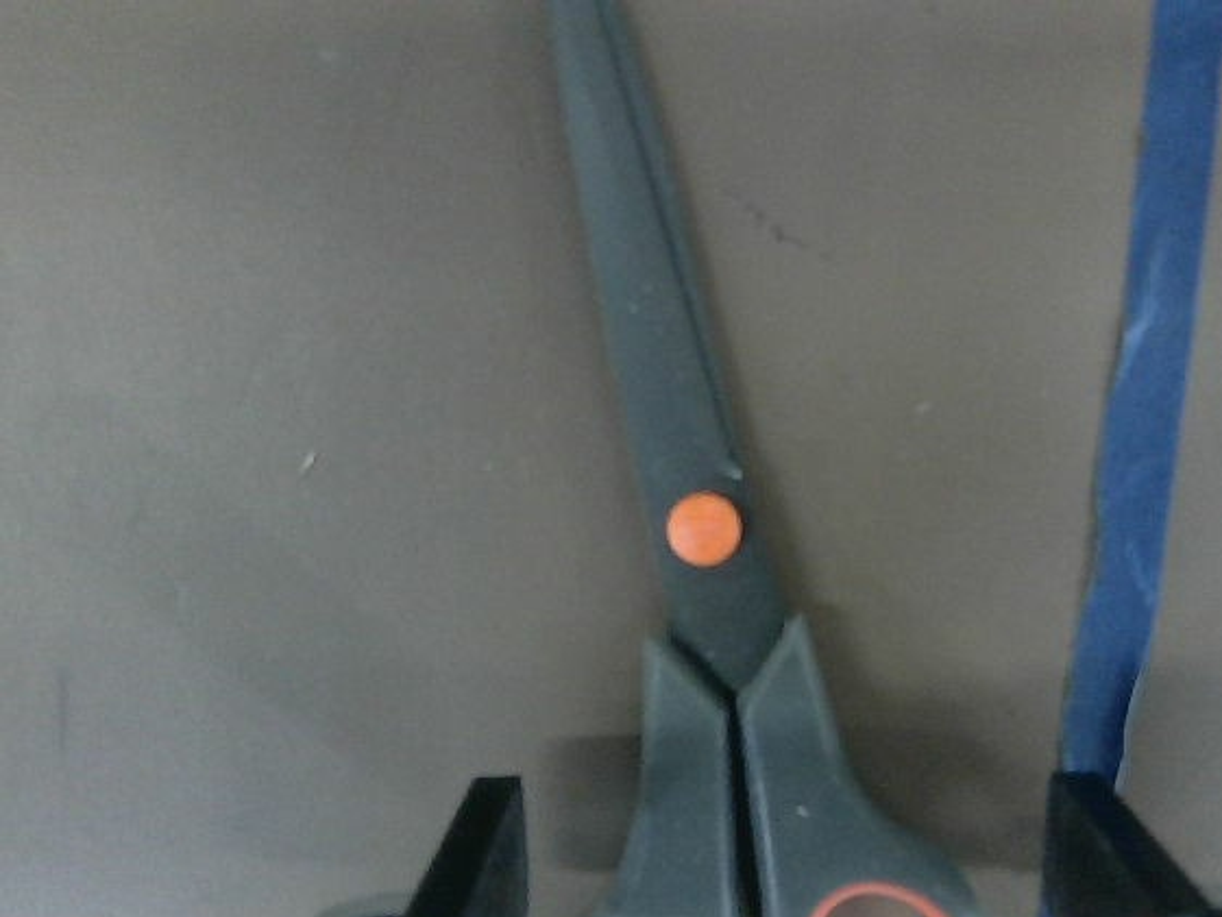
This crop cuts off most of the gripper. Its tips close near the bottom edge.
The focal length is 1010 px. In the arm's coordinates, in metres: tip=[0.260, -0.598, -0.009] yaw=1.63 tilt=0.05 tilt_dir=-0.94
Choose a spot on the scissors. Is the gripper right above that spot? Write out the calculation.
Scissors: pixel (752, 804)
Going straight down, the gripper lands at: (780, 887)
Gap right in the picture ≈ -0.005 m
Gap up in the picture ≈ 0.020 m
Picture right, in the arm's axes = (cos(yaw), sin(yaw)) = (cos(1.63), sin(1.63)) = (-0.059, 0.998)
Picture up, in the arm's axes = (-sin(yaw), cos(yaw)) = (-0.998, -0.059)
Move = gap right × picture right + gap up × picture up = -0.005 × (-0.059, 0.998) + 0.020 × (-0.998, -0.059) = (-0.020, -0.006) m
New position = tip + move = (0.260, -0.598) + (-0.020, -0.006) = (0.240, -0.604) m
Distance to move = √((-0.020)² + (-0.006)²) = 0.021 m
Lined up (within 0.02 m)? 0.021 ≥ 0.02, so no
